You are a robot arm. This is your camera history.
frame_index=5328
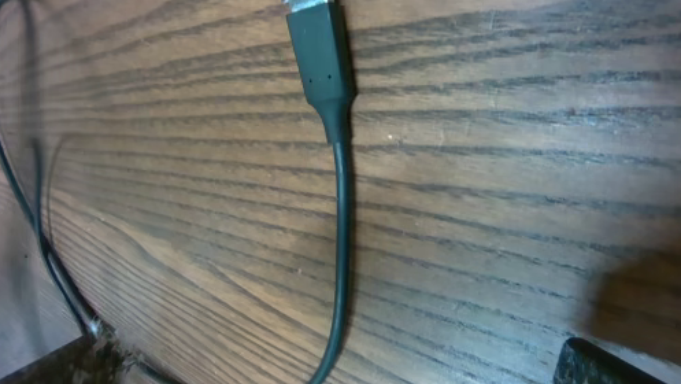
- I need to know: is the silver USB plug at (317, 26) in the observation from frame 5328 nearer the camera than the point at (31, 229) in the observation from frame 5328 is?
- Yes.
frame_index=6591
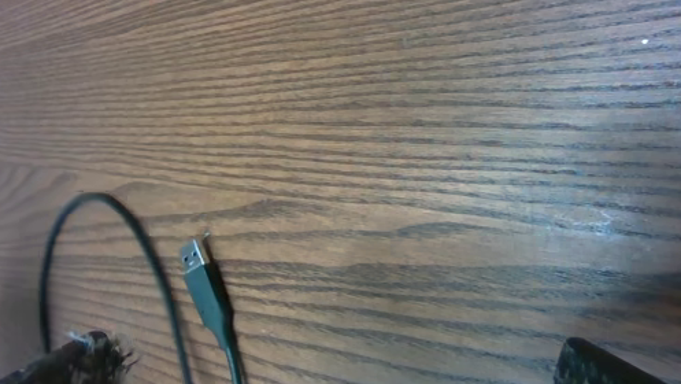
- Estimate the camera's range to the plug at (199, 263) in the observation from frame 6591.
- It's about 7.9 inches away.
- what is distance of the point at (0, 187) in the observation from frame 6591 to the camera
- Close to 13.8 inches.
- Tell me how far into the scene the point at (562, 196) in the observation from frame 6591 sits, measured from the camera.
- 4.7 inches from the camera.
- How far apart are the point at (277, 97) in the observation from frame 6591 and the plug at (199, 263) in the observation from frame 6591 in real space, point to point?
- Straight line: 3.2 inches.
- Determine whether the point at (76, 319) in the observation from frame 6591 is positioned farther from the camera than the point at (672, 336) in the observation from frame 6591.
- Yes.
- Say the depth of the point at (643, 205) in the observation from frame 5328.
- 3.6 inches.
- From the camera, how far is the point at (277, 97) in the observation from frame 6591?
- I'd estimate 7.1 inches.
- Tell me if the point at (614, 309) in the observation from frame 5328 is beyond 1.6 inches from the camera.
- Yes.
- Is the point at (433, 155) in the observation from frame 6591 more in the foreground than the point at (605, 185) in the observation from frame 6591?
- No.
